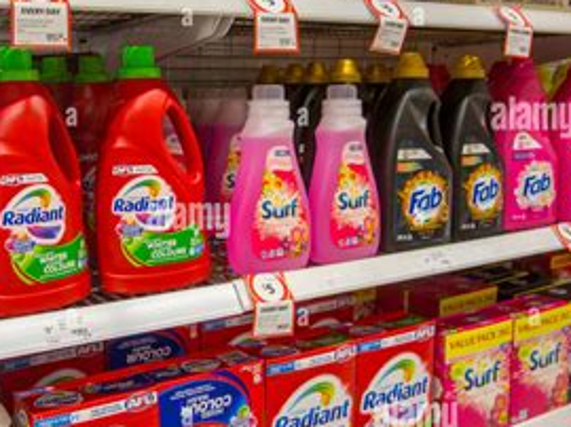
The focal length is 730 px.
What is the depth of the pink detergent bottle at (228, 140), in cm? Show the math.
Edge pixels: (234, 92), (213, 204)
Physical size ≈ 23.4 cm
Apparent size = √((234 − 213)² + (204 − 92)²) = 114 px
Distance from the camera = focal length × physical size / apparent size = 730 × 23.4 / 114 = 149.8 cm
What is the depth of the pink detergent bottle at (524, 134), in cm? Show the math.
Edge pixels: (514, 57), (533, 228)
Physical size ≈ 39.2 cm
Apparent size = √((533 − 514)² + (228 − 57)²) = 172 px
Distance from the camera = focal length × physical size / apparent size = 730 × 39.2 / 172 = 166.4 cm
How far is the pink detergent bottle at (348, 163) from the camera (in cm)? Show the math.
Edge pixels: (338, 84), (347, 261)
Physical size ≈ 34.2 cm
Apparent size = √((347 − 338)² + (261 − 84)²) = 177 px
Distance from the camera = focal length × physical size / apparent size = 730 × 34.2 / 177 = 141.1 cm
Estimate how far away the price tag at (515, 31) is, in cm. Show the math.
Edge pixels: (512, 5), (521, 58)
Physical size ≈ 11.0 cm
Apparent size = √((521 − 512)² + (58 − 5)²) = 54 px
Distance from the camera = focal length × physical size / apparent size = 730 × 11.0 / 54 = 148.7 cm
